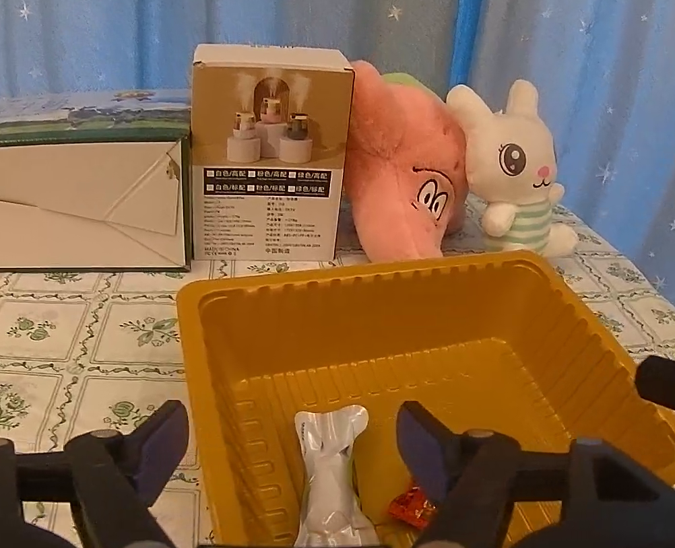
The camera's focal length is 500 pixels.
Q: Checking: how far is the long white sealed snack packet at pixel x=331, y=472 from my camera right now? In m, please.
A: Around 0.247 m.
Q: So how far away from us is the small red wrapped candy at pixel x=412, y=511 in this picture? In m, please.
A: Roughly 0.242 m from the viewpoint.
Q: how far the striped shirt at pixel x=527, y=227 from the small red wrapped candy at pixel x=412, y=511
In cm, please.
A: ~31.6 cm
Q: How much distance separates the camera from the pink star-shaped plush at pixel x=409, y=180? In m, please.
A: I'd estimate 0.459 m.
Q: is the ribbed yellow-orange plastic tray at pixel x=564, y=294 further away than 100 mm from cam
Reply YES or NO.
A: YES
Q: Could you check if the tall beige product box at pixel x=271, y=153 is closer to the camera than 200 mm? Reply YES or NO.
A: NO
